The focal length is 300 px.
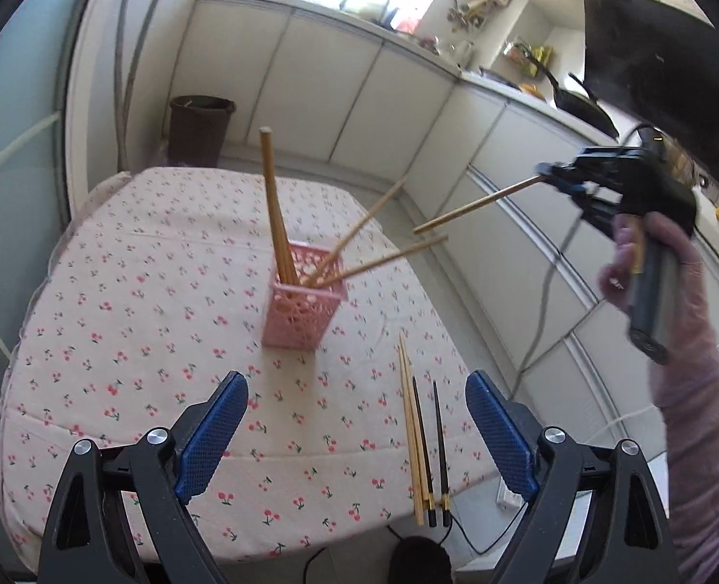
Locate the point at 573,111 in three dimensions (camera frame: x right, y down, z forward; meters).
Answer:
(0.832, -0.705, 0.774)

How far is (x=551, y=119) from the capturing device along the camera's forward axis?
69.0cm

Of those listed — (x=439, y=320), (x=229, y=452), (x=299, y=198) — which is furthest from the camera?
(x=299, y=198)

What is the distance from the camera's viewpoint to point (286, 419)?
0.277m

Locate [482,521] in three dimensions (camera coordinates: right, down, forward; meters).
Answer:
(0.281, 0.522, 0.488)

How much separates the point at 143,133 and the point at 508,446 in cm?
120.0

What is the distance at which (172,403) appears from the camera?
232 mm

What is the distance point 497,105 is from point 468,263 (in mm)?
644

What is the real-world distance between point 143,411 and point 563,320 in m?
0.882

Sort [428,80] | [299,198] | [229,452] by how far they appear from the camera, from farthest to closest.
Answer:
[428,80] → [299,198] → [229,452]

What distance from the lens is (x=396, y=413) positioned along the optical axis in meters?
0.336

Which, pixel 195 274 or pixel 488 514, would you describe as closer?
pixel 195 274

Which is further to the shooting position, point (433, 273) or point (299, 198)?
point (433, 273)

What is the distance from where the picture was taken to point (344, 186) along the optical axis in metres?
1.390

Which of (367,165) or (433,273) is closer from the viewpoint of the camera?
(433,273)

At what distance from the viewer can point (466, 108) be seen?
1.055 metres

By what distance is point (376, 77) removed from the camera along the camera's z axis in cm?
104.0

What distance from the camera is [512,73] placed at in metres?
1.235

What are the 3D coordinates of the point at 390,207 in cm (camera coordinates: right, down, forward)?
(15.1, -42.2, 144.0)

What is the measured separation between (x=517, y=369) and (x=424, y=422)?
0.602 m

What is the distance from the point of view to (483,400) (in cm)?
9.3

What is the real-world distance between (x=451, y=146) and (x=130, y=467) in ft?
4.489

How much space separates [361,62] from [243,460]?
1.343 m
